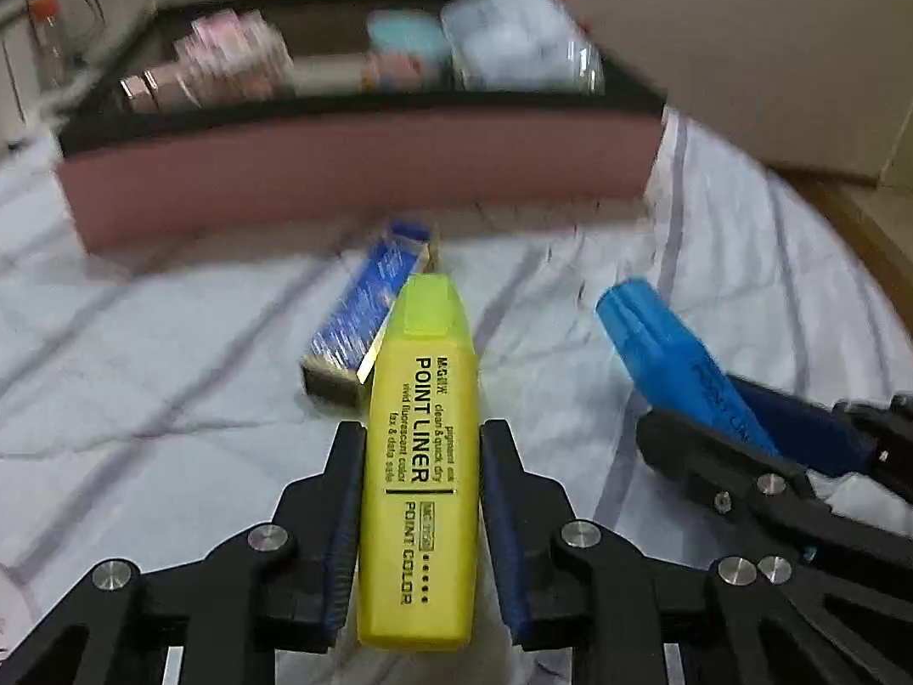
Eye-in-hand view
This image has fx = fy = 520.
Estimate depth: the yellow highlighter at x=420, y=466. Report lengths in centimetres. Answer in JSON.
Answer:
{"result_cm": 10.8}
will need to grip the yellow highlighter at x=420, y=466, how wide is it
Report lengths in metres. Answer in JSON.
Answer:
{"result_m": 0.025}
